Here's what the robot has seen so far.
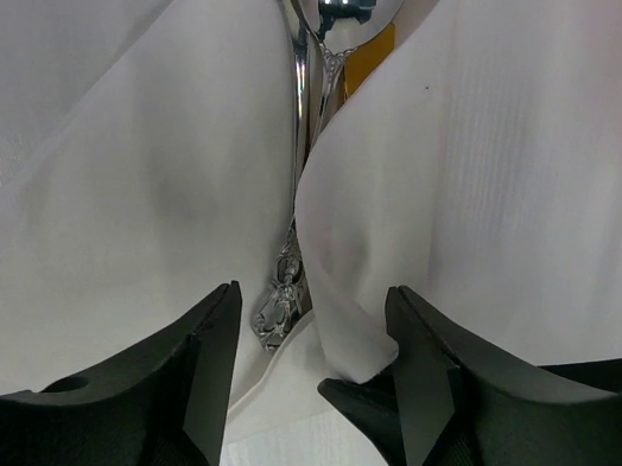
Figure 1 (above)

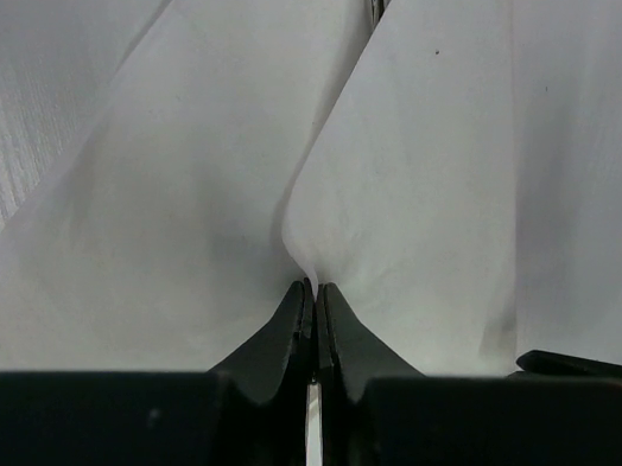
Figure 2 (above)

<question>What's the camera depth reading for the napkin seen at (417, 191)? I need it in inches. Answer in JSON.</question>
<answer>{"answer_in": 5.9}</answer>
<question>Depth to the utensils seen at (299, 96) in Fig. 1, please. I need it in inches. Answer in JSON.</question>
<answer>{"answer_in": 6.2}</answer>
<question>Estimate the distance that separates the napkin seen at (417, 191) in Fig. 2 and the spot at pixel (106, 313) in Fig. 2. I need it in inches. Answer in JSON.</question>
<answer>{"answer_in": 4.0}</answer>
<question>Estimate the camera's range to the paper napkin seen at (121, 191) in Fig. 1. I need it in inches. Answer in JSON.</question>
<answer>{"answer_in": 5.9}</answer>
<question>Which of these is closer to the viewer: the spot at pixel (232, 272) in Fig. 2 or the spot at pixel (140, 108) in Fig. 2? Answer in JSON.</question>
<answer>{"answer": "spot at pixel (140, 108) in Fig. 2"}</answer>
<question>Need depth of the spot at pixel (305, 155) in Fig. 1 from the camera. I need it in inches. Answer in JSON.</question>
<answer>{"answer_in": 6.5}</answer>
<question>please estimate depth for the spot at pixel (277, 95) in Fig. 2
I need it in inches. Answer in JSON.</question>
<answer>{"answer_in": 5.0}</answer>
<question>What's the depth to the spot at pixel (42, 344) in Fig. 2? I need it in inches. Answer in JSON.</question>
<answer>{"answer_in": 5.3}</answer>
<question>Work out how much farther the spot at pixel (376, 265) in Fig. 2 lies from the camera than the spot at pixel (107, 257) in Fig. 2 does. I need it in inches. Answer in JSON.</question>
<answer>{"answer_in": 1.0}</answer>
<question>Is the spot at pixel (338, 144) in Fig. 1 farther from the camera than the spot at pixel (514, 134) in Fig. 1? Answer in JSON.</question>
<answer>{"answer": false}</answer>
